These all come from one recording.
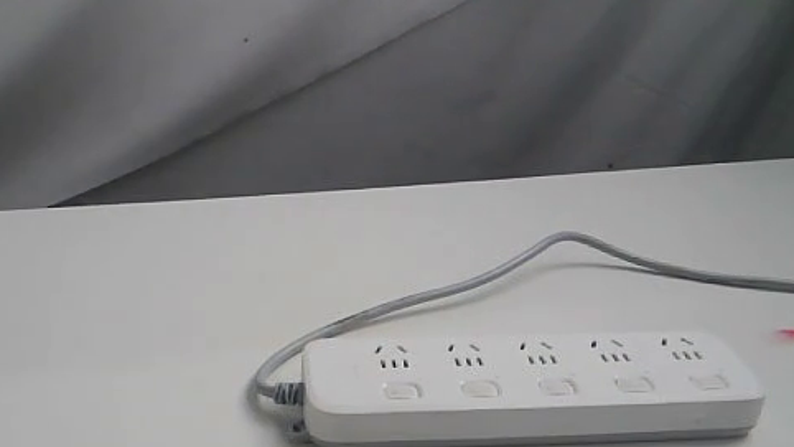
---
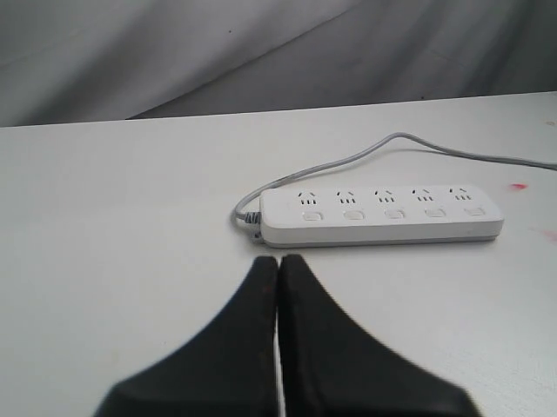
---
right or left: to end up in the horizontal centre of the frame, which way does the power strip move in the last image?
left
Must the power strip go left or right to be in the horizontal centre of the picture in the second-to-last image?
left
